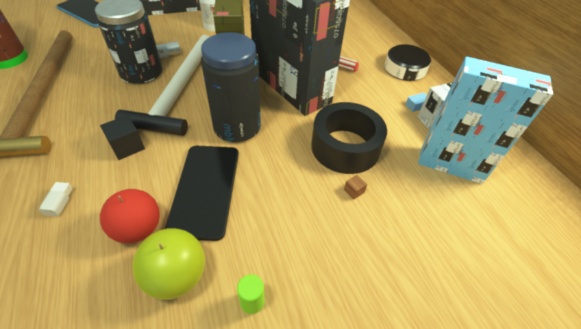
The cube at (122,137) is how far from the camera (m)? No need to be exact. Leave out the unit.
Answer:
0.49
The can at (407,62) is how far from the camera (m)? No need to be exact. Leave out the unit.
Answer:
0.65
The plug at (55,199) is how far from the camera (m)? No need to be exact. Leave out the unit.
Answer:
0.44
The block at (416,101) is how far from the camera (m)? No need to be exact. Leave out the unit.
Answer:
0.60
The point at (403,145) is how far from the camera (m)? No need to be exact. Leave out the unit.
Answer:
0.55
